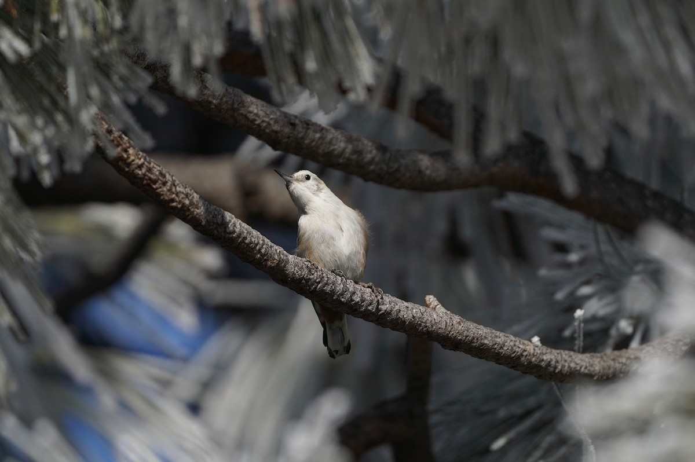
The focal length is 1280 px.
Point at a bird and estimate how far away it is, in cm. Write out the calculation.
Location: (328, 246)
Edge pixels: (314, 173), (348, 351)
Size in the image = √((348 - 314)² + (351 - 173)²) = 181 px
True size ≈ 11.0 cm
Depth = focal length × true size / size in the image = 1280 × 11.0 / 181 = 77.8 cm
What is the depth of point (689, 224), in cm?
69.6
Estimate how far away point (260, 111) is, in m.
0.592
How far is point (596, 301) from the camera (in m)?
0.660
